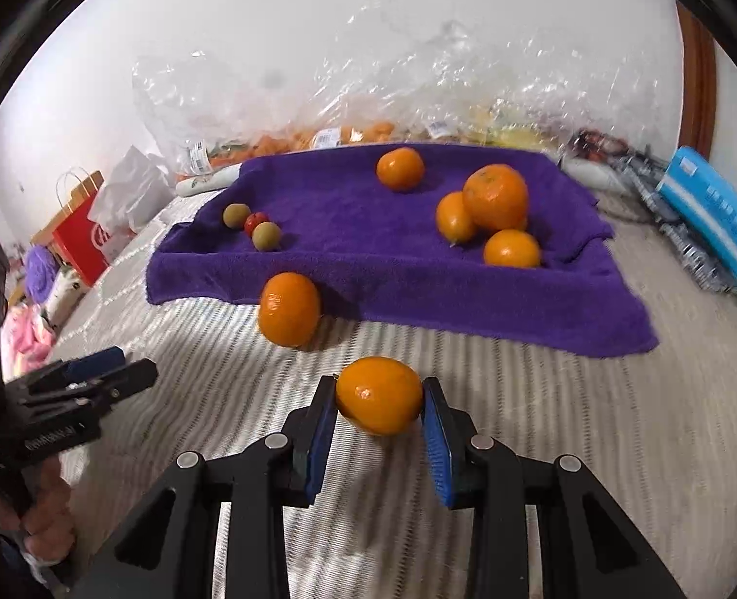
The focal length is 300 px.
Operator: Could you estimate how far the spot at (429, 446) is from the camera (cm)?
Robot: 9.2
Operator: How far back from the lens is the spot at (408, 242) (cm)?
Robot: 21.1
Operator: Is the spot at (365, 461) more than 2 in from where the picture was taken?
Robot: Yes
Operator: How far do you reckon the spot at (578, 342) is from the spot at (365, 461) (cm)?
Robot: 12.3
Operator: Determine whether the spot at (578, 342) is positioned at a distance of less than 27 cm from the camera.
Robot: Yes
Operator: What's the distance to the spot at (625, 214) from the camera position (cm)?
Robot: 21.8
